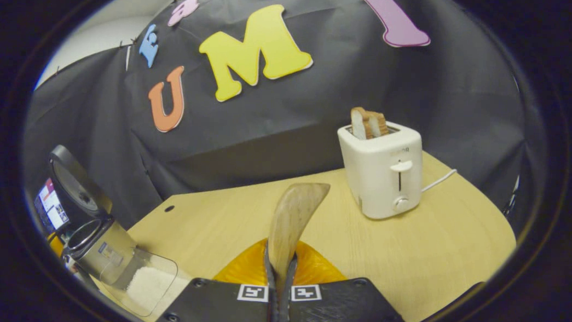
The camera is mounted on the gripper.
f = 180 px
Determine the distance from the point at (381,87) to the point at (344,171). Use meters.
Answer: approx 0.303 m
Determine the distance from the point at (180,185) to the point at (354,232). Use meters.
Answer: approx 0.897 m
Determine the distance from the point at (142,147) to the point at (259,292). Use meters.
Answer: approx 1.190 m
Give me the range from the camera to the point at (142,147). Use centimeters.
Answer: It's roughly 84.8 cm from the lens.
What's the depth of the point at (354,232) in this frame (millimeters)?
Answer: About 283 mm from the camera.
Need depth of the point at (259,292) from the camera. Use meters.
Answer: The point at (259,292) sits about 0.060 m away.
